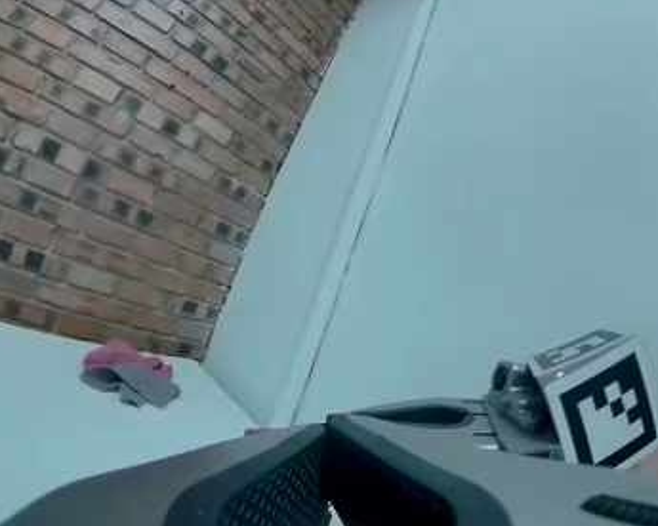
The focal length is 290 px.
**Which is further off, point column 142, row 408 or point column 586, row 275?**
point column 142, row 408

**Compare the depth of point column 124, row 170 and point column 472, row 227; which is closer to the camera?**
point column 472, row 227

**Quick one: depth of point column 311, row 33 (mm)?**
around 901mm

